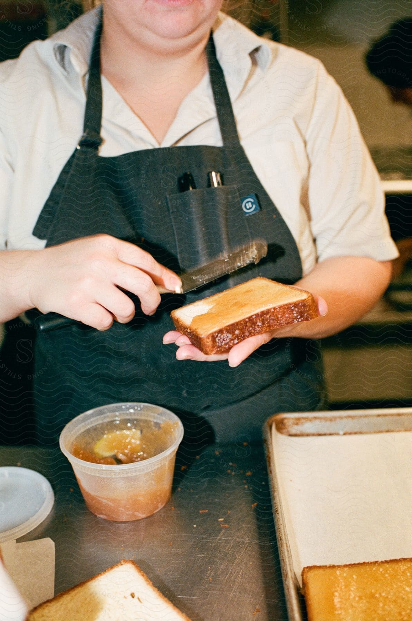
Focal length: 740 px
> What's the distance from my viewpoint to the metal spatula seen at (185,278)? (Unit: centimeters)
68.5 cm
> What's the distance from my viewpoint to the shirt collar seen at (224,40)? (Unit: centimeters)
77.2 cm
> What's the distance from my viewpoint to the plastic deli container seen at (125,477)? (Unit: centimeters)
61.9 cm
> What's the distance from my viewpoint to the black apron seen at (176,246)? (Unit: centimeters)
73.4 cm
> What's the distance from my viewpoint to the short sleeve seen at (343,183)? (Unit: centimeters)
79.0 cm
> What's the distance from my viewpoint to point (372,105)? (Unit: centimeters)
84.7 cm
